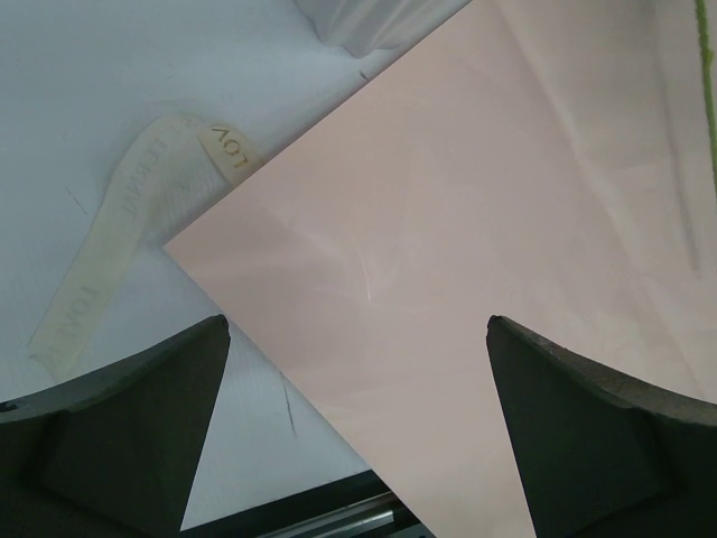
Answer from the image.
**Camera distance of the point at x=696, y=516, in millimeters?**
It's about 60mm away.

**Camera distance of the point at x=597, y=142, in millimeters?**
It's about 333mm away.

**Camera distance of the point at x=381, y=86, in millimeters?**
It's about 278mm away.

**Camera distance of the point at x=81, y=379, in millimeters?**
It's about 91mm away.

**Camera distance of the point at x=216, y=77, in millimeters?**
It's about 252mm away.

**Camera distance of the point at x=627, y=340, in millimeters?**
It's about 371mm away.

